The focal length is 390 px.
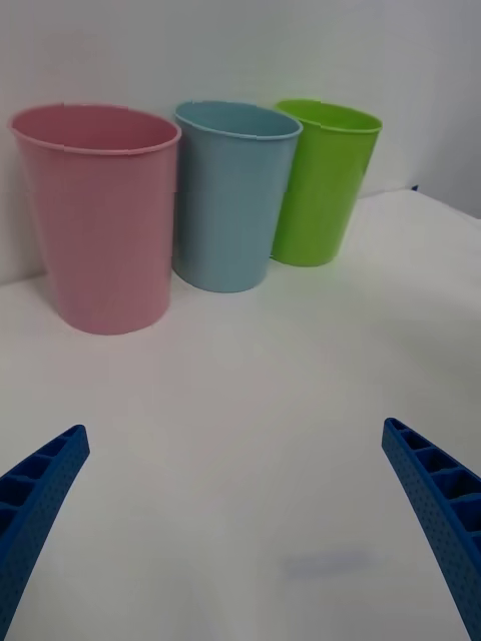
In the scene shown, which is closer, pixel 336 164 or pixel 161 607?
pixel 161 607

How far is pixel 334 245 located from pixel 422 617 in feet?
1.668

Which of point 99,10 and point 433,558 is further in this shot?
point 99,10

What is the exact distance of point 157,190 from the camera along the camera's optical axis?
0.401m

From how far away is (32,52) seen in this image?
0.406m

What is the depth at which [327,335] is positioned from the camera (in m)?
0.535

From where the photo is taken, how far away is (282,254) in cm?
65.7

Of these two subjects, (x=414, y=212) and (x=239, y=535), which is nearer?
(x=239, y=535)

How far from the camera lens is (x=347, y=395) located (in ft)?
1.490

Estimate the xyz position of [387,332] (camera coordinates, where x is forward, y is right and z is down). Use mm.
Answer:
(555, 209, 13)

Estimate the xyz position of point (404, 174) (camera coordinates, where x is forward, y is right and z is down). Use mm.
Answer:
(986, 416, -373)

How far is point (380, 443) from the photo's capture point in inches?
16.03

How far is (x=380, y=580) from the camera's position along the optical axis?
30.5cm

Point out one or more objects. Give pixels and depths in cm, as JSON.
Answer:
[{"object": "pink bin", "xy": [100, 220], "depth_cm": 38.6}, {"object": "light blue bin", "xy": [233, 200], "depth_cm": 48.8}]

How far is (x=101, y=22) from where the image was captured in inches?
16.76

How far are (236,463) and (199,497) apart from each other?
4.7cm

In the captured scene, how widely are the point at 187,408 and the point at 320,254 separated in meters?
0.365

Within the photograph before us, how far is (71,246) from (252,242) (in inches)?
9.27
